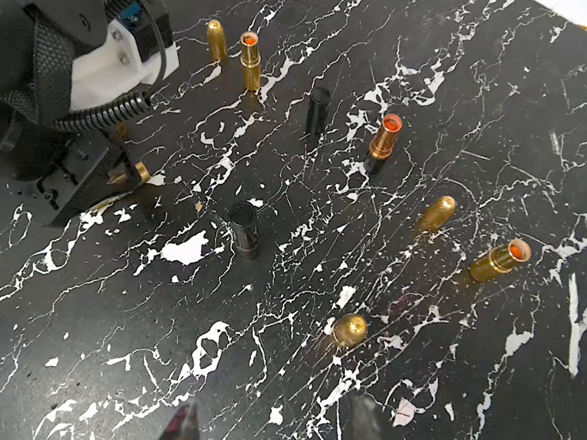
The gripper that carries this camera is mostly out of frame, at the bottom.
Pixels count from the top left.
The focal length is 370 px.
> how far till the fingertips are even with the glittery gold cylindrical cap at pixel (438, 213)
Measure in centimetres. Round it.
Looks like 22 centimetres.
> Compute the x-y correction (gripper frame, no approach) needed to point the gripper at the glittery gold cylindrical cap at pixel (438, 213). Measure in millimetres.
Move 132 millimetres right and 56 millimetres down.
